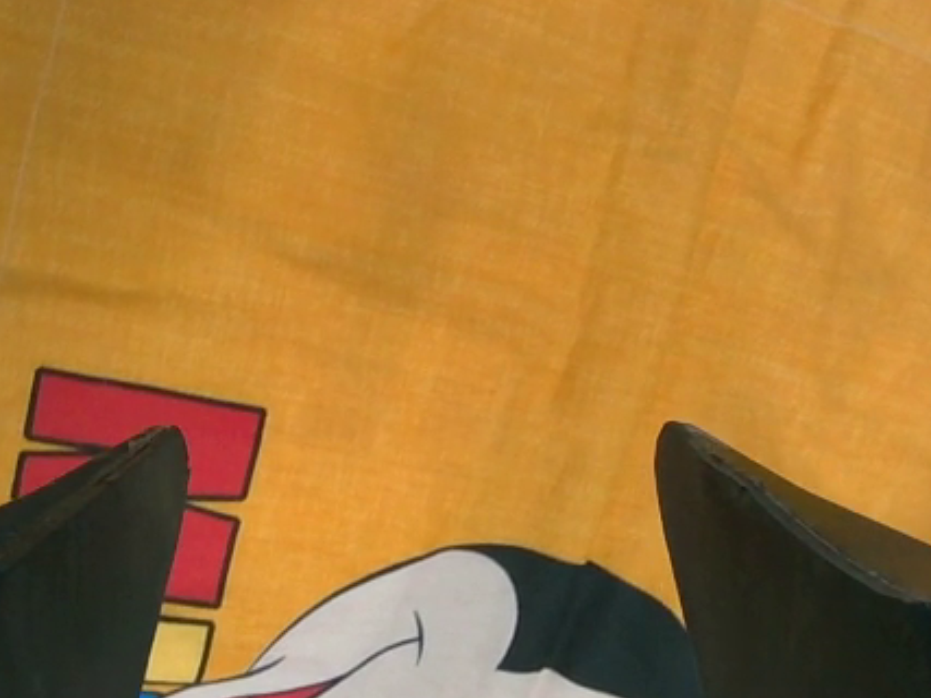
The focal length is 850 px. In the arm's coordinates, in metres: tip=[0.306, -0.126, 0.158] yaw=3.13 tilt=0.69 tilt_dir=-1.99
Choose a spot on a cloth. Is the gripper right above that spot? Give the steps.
Cloth: pixel (467, 142)
Spot straight below the gripper: (290, 301)
Error right in the picture ≈ 0.060 m
Error up in the picture ≈ 0.050 m
Picture right, in the arm's axes = (cos(yaw), sin(yaw)) = (cos(3.13), sin(3.13)) = (-1.000, 0.012)
Picture up, in the arm's axes = (-sin(yaw), cos(yaw)) = (-0.012, -1.000)
Move = error right × picture right + error up × picture up = 0.060 × (-1.000, 0.012) + 0.050 × (-0.012, -1.000) = (-0.061, -0.049) m
Target = tip + move = (0.306, -0.126) + (-0.061, -0.049) = (0.245, -0.175) m
Distance to move = √((-0.061)² + (-0.049)²) = 0.078 m
Lined up (within 0.02 m)? 0.078 ≥ 0.02, so no
